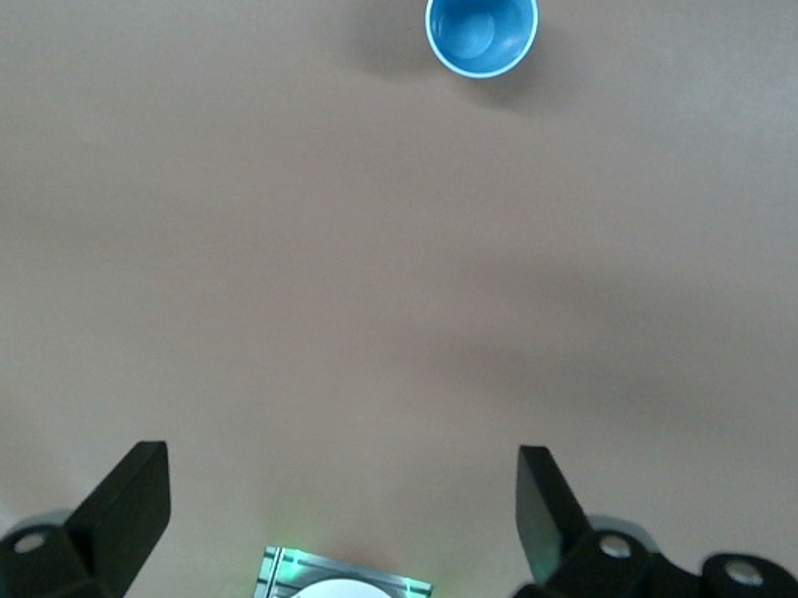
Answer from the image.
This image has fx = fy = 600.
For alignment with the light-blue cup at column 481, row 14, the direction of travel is right.
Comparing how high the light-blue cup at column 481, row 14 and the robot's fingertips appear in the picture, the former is higher.
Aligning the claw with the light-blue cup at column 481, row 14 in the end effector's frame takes 0.094 m right and 0.211 m up.
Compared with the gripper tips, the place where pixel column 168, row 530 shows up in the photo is lower.
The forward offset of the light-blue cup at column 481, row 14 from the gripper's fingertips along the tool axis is 0.368 m.
